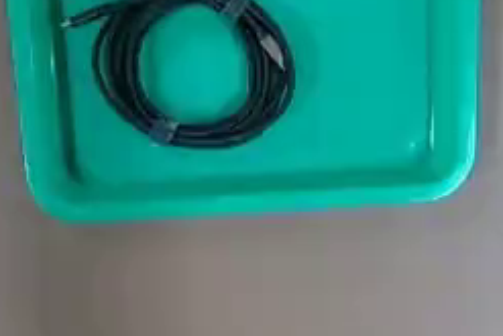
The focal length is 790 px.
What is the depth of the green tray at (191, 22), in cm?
56.4
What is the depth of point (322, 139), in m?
0.60
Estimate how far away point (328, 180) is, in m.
0.60
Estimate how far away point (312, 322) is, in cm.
63.7
